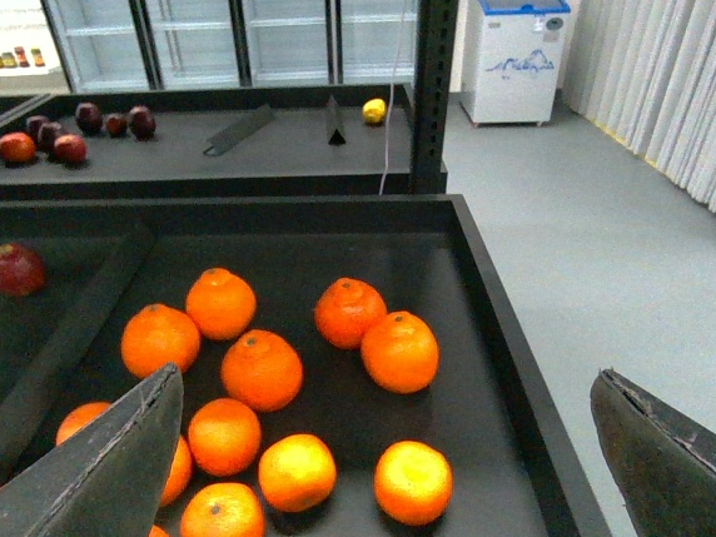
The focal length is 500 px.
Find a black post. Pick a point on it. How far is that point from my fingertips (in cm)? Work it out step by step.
Where the fingertips would meet: at (385, 384), depth ≈ 10.0 cm
Black post: at (432, 79), depth ≈ 85.2 cm
Ahead = object depth − fingertip depth = 85.2 − 10.0 = 75.2 cm
Right of the fingertips ≈ 14.0 cm
Down from the fingertips ≈ -35.4 cm
Total distance = √(ahead² + right² + down²) = √(75.2² + 14.0² + (-35.4)²) = 84.3 cm
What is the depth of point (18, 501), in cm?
6.4
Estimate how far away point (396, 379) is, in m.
0.595
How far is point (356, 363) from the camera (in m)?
0.678
